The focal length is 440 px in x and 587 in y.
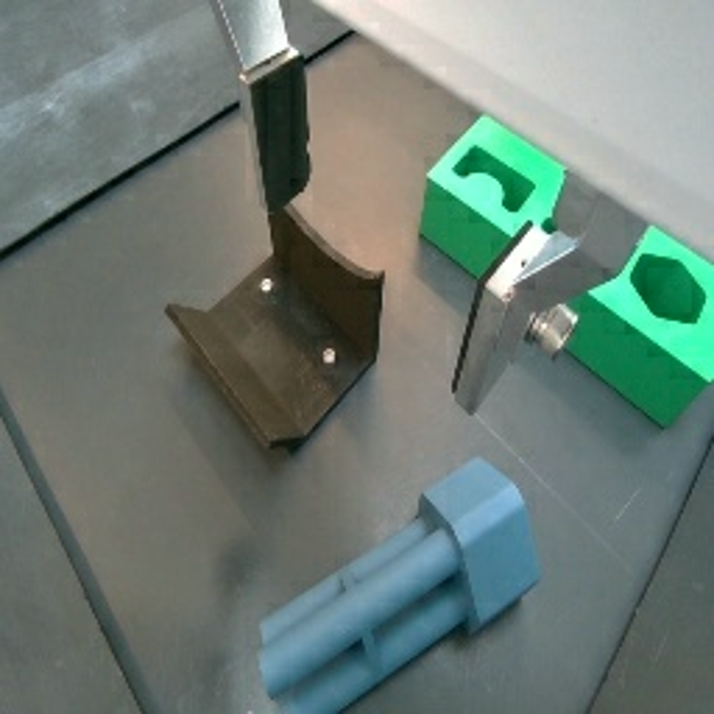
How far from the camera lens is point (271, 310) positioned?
35.5 centimetres

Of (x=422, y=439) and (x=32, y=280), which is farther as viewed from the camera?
(x=32, y=280)

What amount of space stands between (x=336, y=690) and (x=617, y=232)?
22.0cm

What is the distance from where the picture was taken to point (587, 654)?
25.5 centimetres

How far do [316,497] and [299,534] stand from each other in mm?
21

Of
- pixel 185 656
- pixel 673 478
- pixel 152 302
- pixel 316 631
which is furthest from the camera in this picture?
pixel 152 302

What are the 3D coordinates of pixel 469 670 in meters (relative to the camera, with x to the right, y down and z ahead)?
(0.070, 0.137, 0.251)

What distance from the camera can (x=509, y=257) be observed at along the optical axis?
108 millimetres

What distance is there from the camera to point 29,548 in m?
0.258

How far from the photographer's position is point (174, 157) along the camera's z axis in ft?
1.469

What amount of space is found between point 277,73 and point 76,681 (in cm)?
24.5

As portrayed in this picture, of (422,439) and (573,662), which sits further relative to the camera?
(422,439)

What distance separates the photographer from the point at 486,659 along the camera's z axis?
0.831 ft

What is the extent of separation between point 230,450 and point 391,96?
0.362m

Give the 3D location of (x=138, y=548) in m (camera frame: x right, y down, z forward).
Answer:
(-0.136, 0.093, 0.279)

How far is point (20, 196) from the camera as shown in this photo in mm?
388

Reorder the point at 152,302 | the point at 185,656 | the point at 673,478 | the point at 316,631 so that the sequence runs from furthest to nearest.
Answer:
the point at 152,302 → the point at 673,478 → the point at 185,656 → the point at 316,631

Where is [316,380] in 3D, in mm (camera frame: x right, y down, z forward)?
(-24, 13, 327)

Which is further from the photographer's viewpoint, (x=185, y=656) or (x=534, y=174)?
(x=534, y=174)

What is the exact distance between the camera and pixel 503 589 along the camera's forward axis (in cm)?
23.4

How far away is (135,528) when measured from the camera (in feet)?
0.934

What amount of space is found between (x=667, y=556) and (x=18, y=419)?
17.72 inches

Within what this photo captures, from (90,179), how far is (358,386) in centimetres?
30.4
